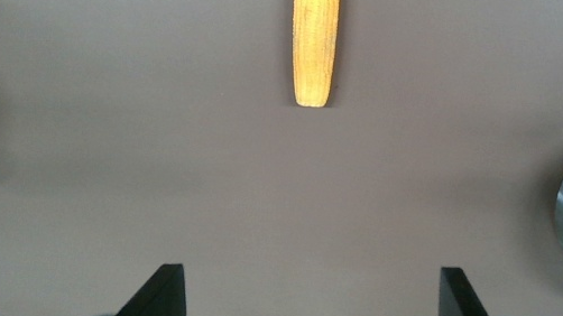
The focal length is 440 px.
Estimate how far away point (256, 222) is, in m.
0.593
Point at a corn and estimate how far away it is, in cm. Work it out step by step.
Position in the image: (315, 11)
Edge pixels: (293, 38), (335, 40)
Size in pixels = √((335 - 293)² + (40 - 38)²) = 42 px
Physical size ≈ 4.8 cm
Distance = focal length · physical size / size in pixels = 440 · 4.8 / 42 = 50.3 cm
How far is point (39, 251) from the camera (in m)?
0.620
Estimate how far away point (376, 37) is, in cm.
52.7
